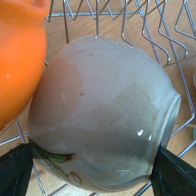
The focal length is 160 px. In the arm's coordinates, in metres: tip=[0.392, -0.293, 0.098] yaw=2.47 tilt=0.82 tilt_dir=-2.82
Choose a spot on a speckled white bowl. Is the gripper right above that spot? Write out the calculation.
Speckled white bowl: pixel (102, 110)
Going straight down, the gripper lands at: (89, 153)
Offset right in the image: about -0.008 m (measured parallel to the ground, though from here the point appears right of the landing spot)
Offset up in the image: about 0.023 m
Image right, in the arm's axes = (cos(yaw), sin(yaw)) = (cos(2.47), sin(2.47)) = (-0.783, 0.622)
Image up, in the arm's axes = (-sin(yaw), cos(yaw)) = (-0.622, -0.783)
Move = offset right * image right + offset up * image up = -0.008 * (-0.783, 0.622) + 0.023 * (-0.622, -0.783) = (-0.008, -0.023) m
Target = tip + move = (0.392, -0.293) + (-0.008, -0.023) = (0.384, -0.316) m
Length of the move = sqrt((-0.008)^2 + (-0.023)^2) = 0.024 m
Lined up (within 0.02 m)? 0.024 >= 0.02, so no
